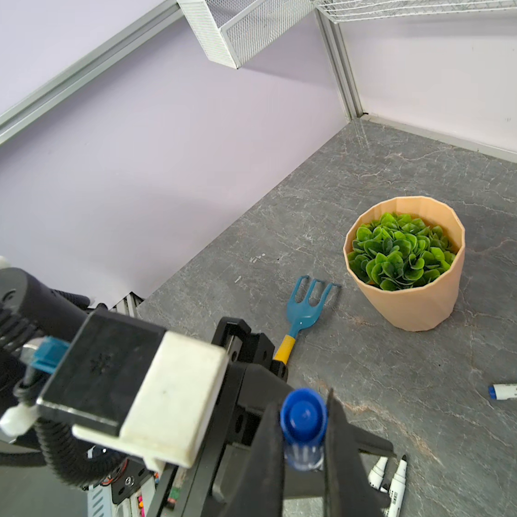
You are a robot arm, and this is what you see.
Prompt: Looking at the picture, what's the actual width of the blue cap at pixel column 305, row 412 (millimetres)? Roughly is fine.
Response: 12 millimeters

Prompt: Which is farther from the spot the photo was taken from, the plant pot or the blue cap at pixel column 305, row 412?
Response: the plant pot

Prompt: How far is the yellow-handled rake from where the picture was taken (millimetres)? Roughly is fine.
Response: 483 millimeters

